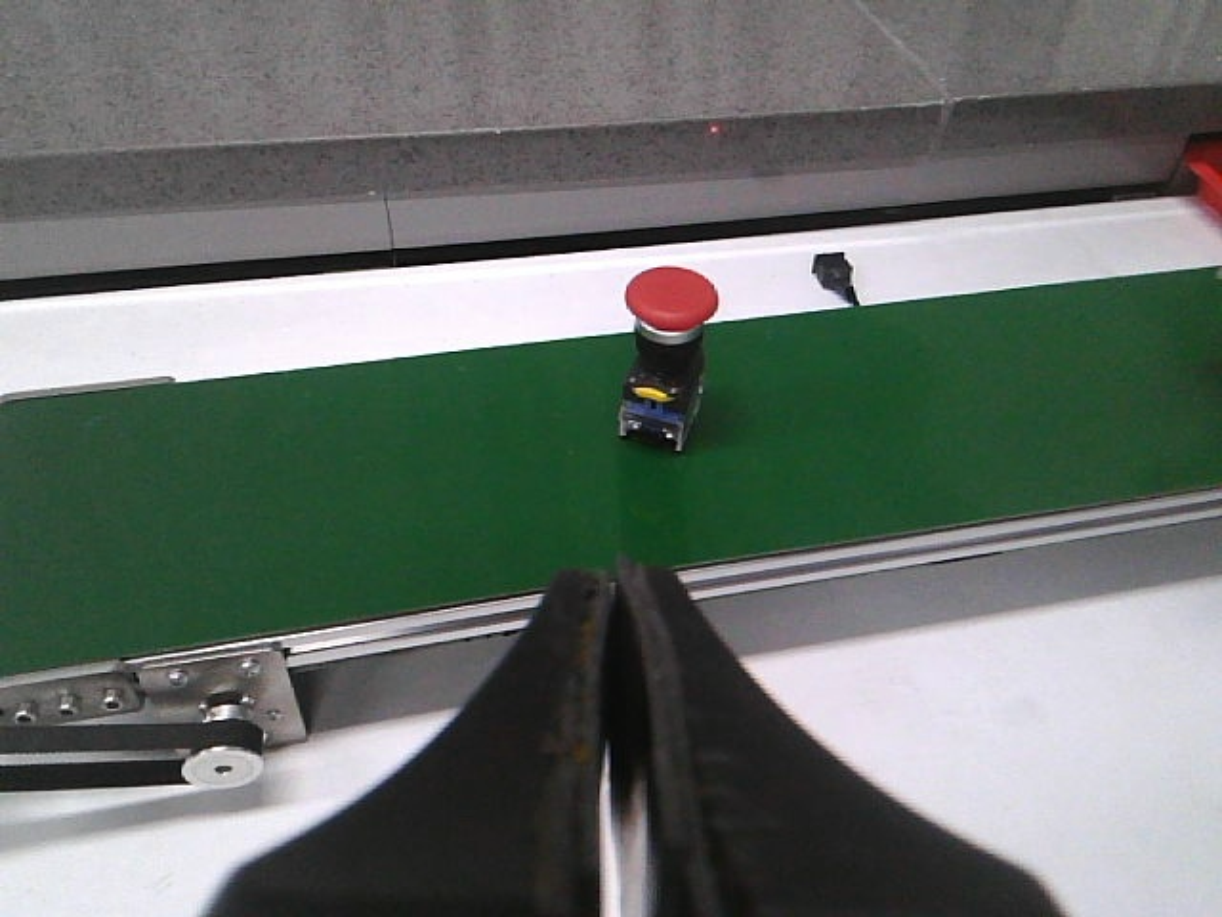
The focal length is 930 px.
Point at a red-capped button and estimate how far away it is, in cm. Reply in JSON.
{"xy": [669, 297], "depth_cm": 36.7}
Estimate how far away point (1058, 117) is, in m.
0.649
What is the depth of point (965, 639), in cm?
43.1
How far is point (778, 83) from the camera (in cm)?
63.5
